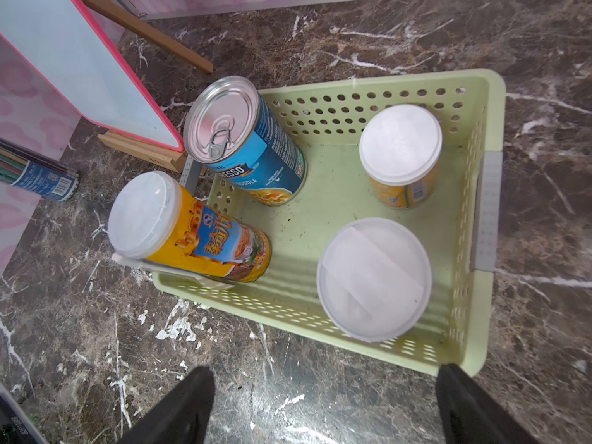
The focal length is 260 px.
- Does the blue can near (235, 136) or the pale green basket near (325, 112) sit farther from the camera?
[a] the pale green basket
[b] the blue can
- [a] the pale green basket
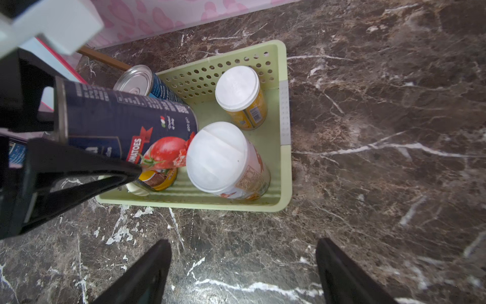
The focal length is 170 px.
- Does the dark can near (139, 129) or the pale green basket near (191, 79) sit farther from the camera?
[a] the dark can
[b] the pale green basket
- [b] the pale green basket
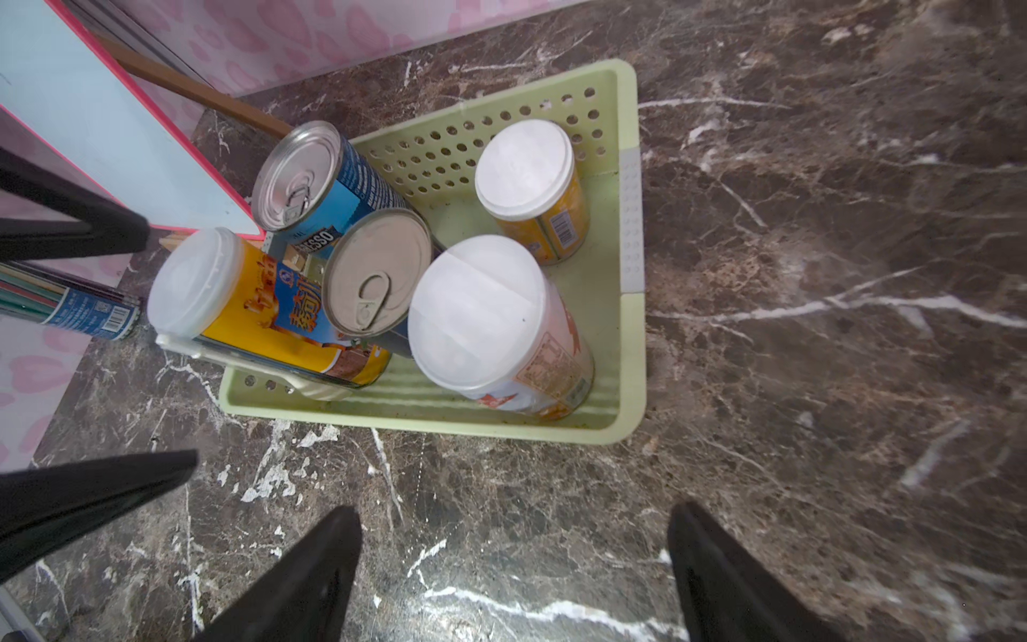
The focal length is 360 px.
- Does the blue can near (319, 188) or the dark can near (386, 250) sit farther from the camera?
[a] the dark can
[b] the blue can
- [b] the blue can
